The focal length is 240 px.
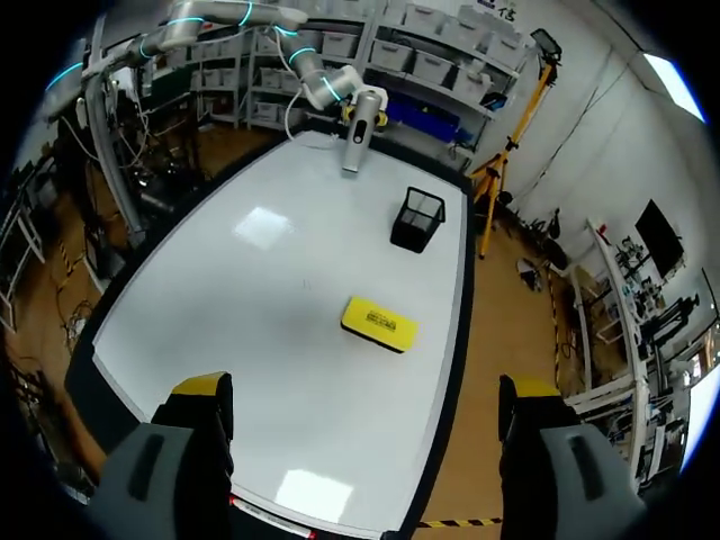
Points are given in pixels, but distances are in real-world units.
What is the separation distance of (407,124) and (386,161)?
4.138ft

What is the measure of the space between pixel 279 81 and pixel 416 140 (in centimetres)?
148.9

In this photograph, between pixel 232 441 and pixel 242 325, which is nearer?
pixel 232 441

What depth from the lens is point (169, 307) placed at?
0.943 ft

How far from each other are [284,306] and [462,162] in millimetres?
2252

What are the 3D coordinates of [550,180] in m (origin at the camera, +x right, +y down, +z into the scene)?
(1.966, -1.010, 1.805)

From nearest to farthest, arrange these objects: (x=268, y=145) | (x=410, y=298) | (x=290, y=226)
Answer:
(x=410, y=298)
(x=290, y=226)
(x=268, y=145)

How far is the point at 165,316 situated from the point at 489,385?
1504mm

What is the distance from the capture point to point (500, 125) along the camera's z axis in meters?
1.664

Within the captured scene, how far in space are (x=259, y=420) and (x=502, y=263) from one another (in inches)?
80.75

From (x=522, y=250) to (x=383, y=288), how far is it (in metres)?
2.262

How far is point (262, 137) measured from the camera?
2077 millimetres

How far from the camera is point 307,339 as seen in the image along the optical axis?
12.96 inches

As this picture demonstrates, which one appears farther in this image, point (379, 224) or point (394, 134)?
point (394, 134)

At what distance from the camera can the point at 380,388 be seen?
1.022 feet

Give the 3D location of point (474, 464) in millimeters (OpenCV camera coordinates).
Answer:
(582, 1016, 873)

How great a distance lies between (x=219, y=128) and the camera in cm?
208.8

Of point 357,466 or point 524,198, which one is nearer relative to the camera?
point 357,466

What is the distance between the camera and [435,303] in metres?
0.417

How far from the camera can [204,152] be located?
69.73 inches

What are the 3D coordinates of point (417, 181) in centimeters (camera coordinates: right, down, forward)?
(15.2, -27.4, 64.5)

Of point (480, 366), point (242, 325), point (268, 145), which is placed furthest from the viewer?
point (480, 366)

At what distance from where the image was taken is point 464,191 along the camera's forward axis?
2.274ft
